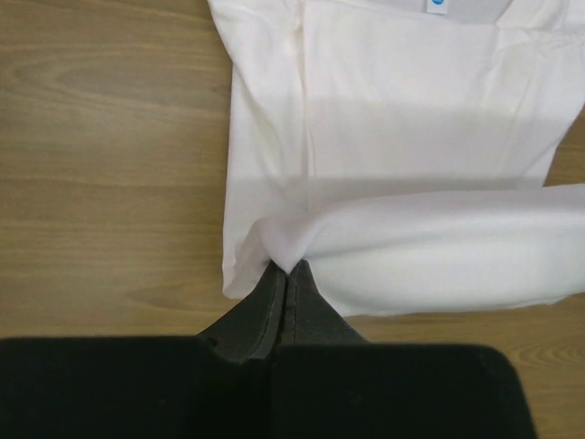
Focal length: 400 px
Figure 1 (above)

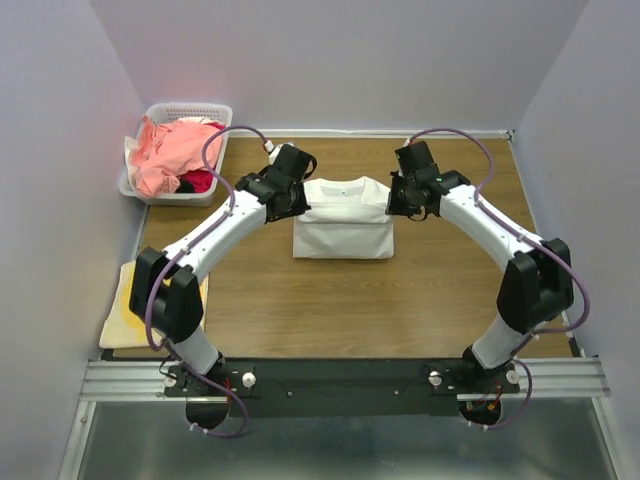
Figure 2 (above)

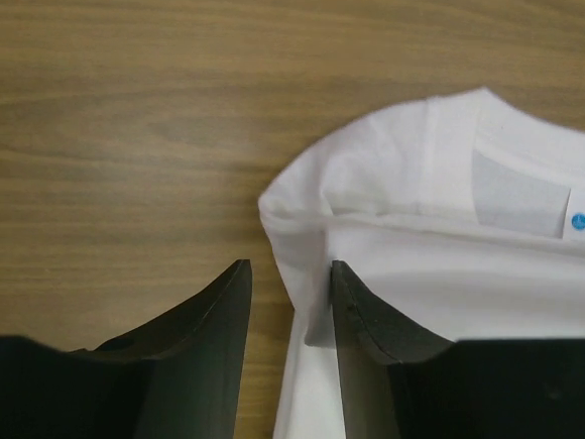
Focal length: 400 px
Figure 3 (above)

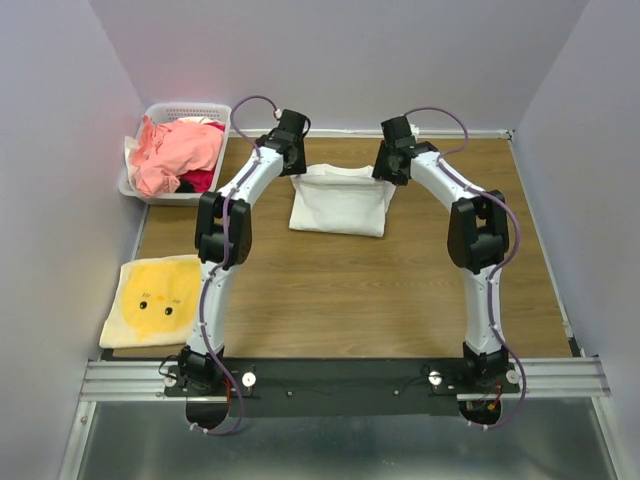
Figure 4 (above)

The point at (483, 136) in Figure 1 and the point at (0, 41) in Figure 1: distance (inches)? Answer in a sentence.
That's roughly 13.3in.
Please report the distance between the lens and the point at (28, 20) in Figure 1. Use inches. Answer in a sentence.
I'd say 9.5in.
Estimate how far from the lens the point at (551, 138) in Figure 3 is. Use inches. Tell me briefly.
7.7in, roughly.
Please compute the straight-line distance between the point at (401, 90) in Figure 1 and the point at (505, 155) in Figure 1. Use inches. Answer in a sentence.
It's about 4.2in.
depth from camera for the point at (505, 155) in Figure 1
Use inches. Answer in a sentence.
The camera is 12.4in from the point at (505, 155) in Figure 1.
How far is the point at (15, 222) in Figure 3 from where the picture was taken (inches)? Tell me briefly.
Somewhere near 7.6in.
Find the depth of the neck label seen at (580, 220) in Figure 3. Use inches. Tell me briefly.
Estimated at 8.0in.
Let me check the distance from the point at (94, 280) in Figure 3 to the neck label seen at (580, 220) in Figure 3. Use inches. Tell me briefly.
Straight line: 10.1in.
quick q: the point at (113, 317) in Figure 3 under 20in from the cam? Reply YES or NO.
YES
